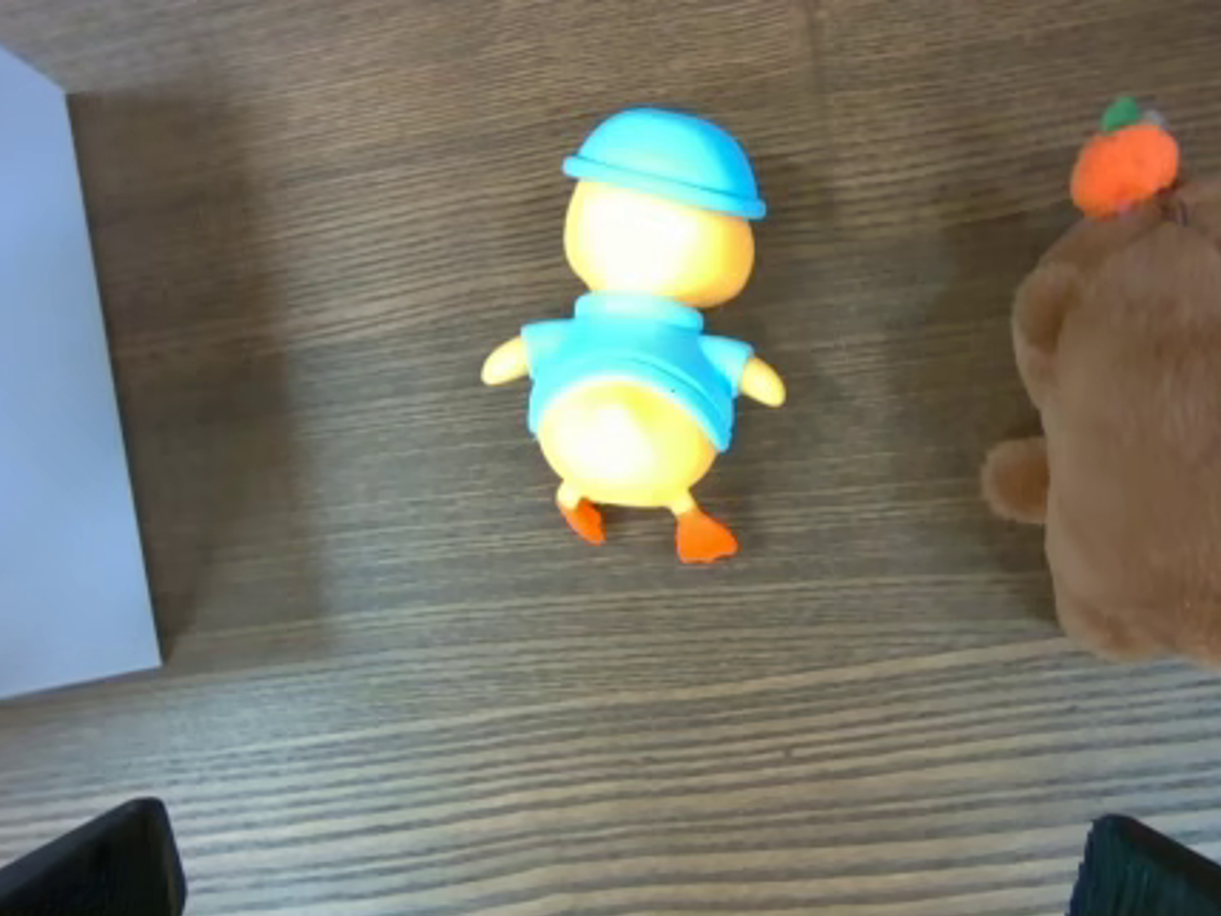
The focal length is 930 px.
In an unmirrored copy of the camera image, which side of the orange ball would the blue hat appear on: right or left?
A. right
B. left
B.

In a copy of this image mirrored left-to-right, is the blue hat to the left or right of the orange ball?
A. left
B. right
B.

